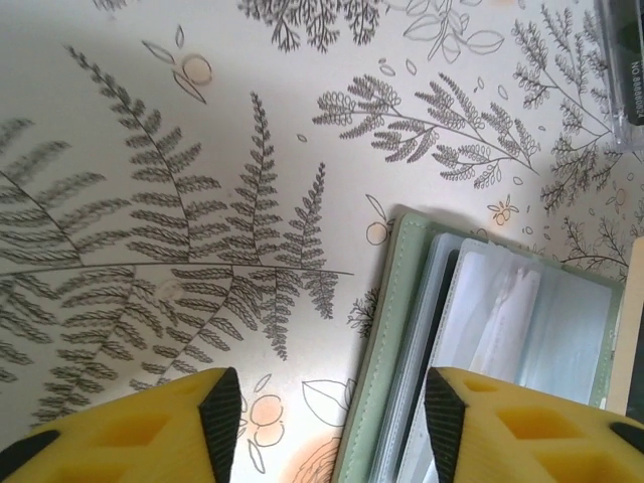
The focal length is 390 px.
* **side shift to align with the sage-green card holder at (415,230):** right: 2.9 centimetres
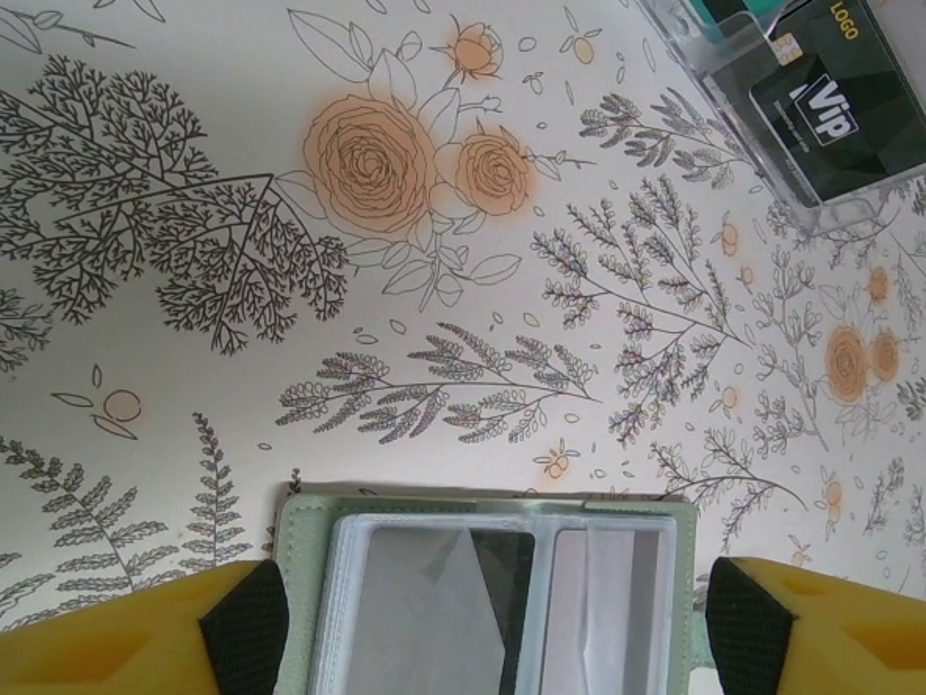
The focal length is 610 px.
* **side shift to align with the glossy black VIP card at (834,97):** right: 13.9 centimetres
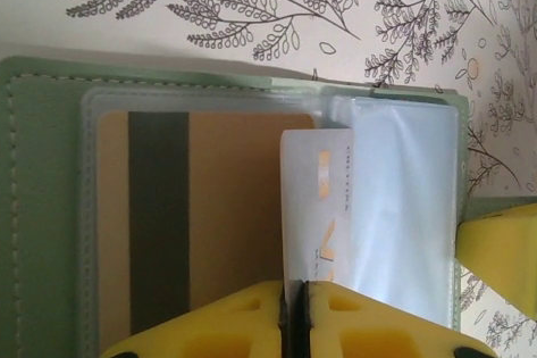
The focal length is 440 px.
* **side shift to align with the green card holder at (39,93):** left: 4.8 centimetres
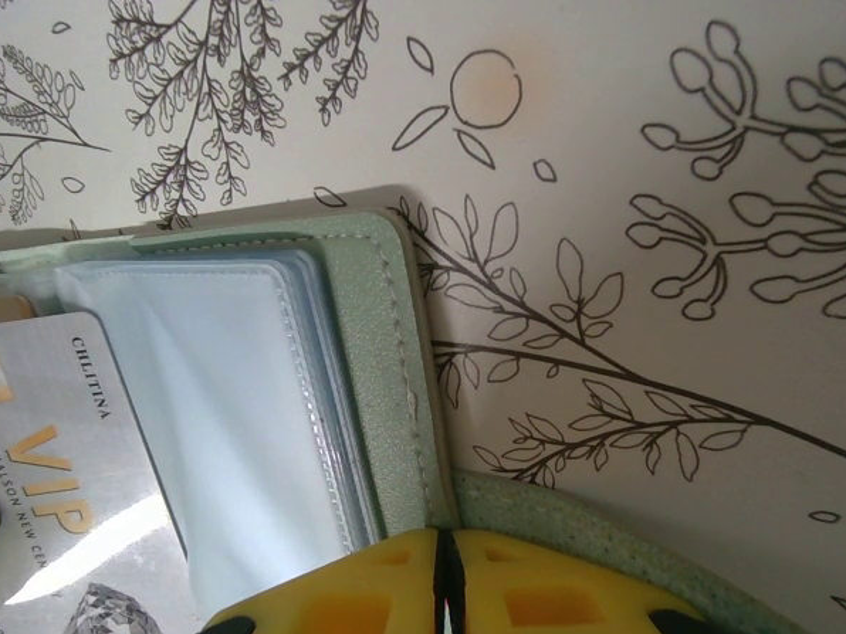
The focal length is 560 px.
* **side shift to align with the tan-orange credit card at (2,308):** left: 9.0 centimetres
